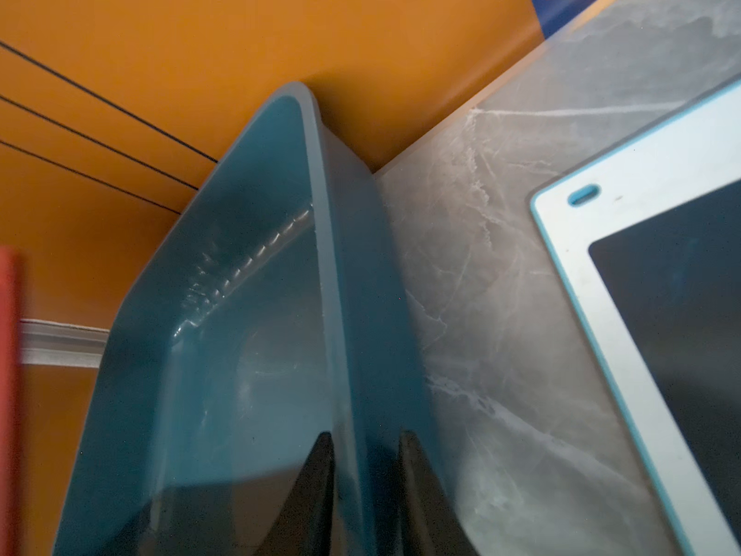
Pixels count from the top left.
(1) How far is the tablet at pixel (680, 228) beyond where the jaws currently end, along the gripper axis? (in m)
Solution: Estimated 0.035m.
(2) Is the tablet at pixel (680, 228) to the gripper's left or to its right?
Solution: right
